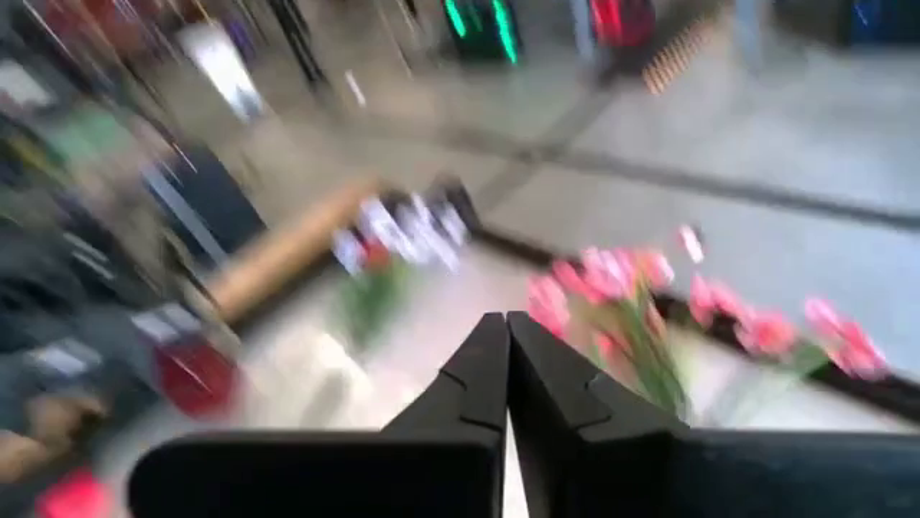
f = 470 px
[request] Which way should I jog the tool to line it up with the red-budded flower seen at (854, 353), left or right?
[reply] right
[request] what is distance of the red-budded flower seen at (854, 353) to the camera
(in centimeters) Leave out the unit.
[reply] 32.0
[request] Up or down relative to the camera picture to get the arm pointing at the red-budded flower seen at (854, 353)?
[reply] down
